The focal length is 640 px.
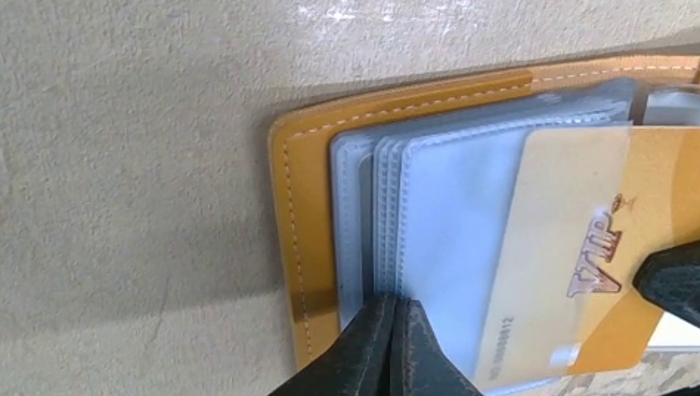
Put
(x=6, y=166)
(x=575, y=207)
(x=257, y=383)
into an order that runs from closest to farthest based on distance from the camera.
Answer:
(x=6, y=166)
(x=575, y=207)
(x=257, y=383)

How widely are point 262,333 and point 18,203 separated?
0.205ft

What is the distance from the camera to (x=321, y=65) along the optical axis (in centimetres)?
12.3

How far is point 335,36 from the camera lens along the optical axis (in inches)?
4.74

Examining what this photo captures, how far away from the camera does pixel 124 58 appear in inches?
4.45

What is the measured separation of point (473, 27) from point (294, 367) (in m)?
0.099

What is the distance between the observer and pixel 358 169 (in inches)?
5.03

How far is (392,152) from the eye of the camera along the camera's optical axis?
124 millimetres

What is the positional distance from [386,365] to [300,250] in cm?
4.4

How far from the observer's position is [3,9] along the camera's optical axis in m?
0.104

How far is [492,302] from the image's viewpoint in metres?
0.155

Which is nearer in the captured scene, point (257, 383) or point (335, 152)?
point (335, 152)

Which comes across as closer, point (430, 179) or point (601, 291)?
point (430, 179)

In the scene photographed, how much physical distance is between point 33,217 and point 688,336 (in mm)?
177

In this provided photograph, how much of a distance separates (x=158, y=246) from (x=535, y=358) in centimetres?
10.3

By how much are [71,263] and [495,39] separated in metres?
0.097

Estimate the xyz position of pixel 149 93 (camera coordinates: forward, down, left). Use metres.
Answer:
(0.118, -0.018, 0.035)

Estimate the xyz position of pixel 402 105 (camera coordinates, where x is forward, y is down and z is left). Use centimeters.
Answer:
(12.9, -1.9, -1.1)

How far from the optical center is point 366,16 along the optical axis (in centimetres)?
12.0

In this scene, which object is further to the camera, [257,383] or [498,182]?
[257,383]

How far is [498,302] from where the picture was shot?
6.11 inches

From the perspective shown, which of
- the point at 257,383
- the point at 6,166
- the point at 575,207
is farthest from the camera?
the point at 257,383

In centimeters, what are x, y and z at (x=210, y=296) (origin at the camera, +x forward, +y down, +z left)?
(14.8, 2.2, 3.1)
